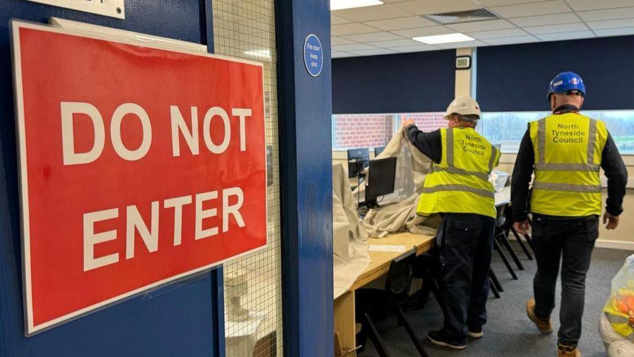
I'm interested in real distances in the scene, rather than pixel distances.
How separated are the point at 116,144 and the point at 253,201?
38 centimetres

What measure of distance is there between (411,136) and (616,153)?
119 cm

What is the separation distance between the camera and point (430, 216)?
335cm

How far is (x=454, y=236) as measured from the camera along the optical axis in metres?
3.11

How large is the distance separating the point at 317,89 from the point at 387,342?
2413 mm

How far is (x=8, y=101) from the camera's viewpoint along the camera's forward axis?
0.71 m

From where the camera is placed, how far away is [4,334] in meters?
0.71

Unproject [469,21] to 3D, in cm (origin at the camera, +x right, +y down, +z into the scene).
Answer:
(157, -161, 522)

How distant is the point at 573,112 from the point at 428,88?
178 inches

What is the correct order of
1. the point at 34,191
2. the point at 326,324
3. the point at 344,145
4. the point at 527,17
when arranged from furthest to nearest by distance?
the point at 344,145 → the point at 527,17 → the point at 326,324 → the point at 34,191

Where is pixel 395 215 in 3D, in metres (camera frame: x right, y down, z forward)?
(0.55, 0.26, 3.57)

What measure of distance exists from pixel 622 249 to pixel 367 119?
4167 millimetres

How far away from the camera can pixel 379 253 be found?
2.90m

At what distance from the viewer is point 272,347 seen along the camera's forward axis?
133 cm

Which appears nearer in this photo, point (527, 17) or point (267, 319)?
point (267, 319)

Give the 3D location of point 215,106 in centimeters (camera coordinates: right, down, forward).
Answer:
(-20, -14, 102)

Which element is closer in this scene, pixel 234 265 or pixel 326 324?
pixel 234 265

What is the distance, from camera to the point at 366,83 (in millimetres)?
7891

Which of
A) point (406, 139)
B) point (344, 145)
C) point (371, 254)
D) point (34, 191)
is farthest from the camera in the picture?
point (344, 145)

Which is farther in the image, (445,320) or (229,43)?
(445,320)

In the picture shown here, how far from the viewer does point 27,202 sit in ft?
2.35

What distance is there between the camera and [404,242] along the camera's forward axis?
3.15 meters

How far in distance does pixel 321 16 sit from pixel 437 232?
7.03 feet
